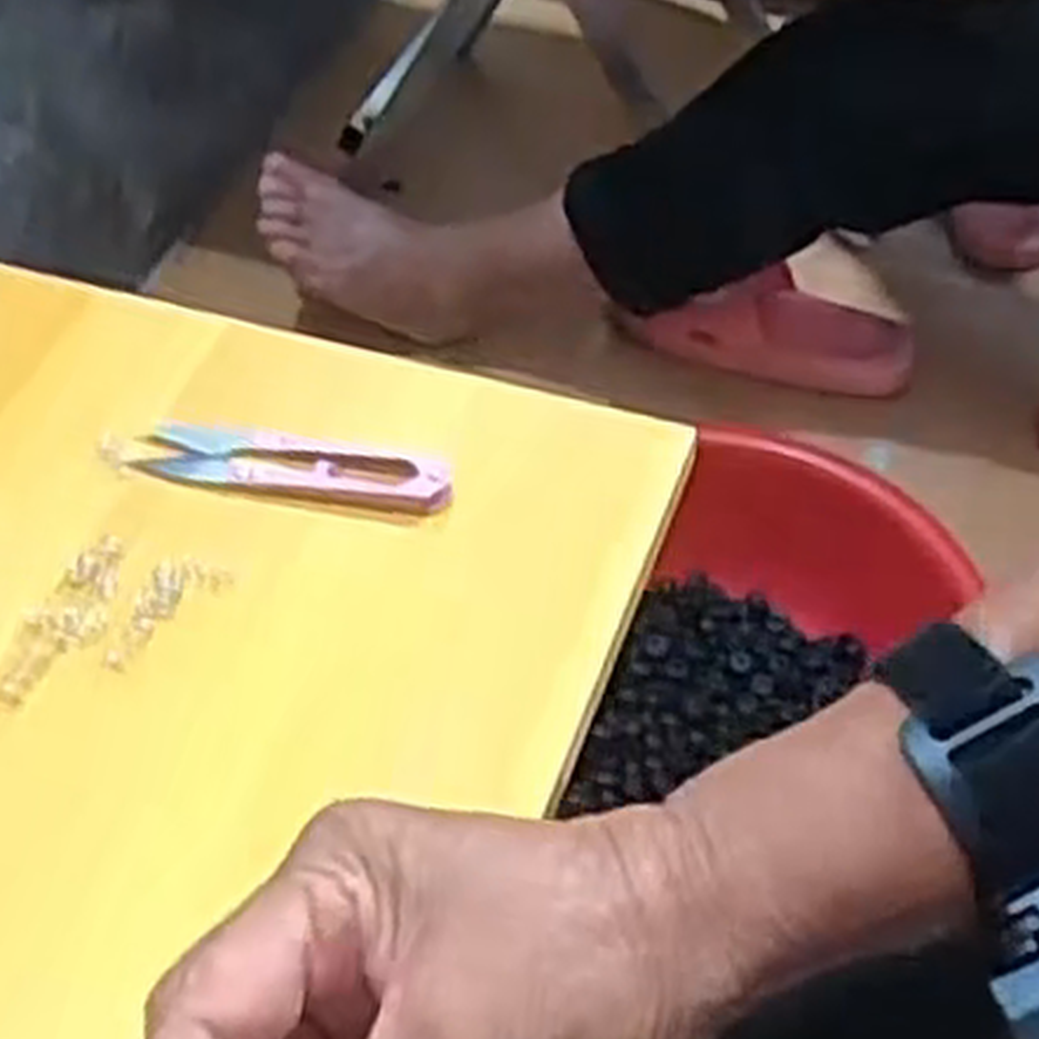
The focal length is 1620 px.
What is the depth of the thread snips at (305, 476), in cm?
51.1
